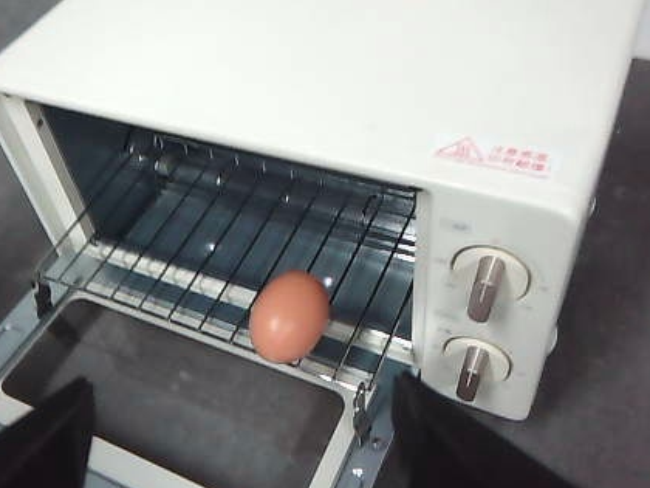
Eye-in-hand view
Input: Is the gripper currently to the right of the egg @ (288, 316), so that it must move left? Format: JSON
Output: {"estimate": false}
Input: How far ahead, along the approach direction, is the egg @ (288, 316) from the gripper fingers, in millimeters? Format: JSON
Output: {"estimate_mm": 259}
